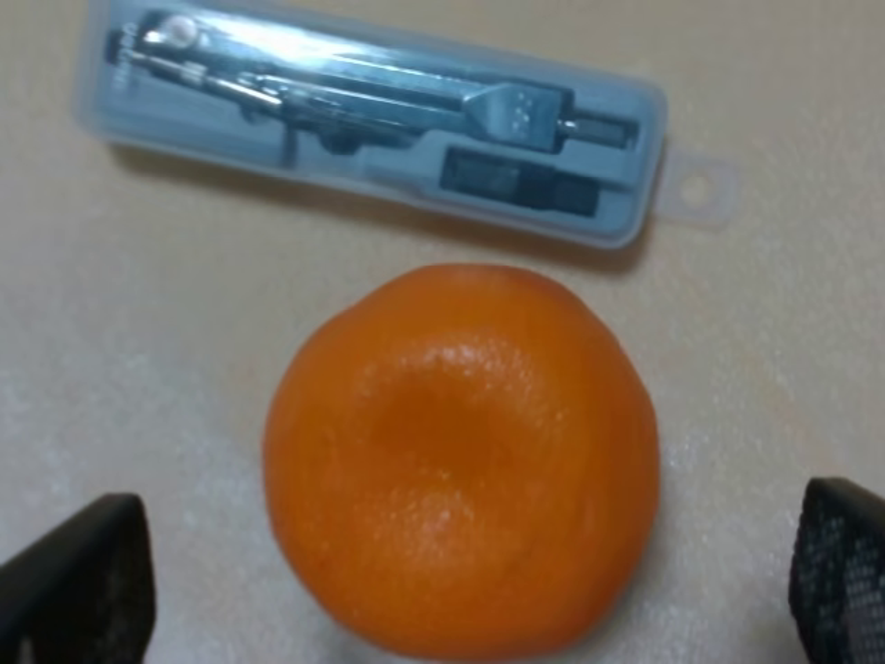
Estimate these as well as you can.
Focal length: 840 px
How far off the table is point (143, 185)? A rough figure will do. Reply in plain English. It's 0.00 m up.
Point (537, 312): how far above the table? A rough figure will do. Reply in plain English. It's 0.05 m up.
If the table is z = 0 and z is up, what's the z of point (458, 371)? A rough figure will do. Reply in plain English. It's 0.06 m up.
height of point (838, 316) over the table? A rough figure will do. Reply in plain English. Its height is 0.00 m.
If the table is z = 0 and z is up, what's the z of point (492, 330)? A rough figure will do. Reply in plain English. It's 0.06 m up.
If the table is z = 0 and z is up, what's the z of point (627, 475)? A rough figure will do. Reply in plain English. Its height is 0.06 m.
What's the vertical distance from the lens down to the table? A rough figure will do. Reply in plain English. The camera is at 0.19 m.
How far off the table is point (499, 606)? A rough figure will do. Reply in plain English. It's 0.06 m up.
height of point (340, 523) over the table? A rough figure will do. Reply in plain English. Its height is 0.06 m.
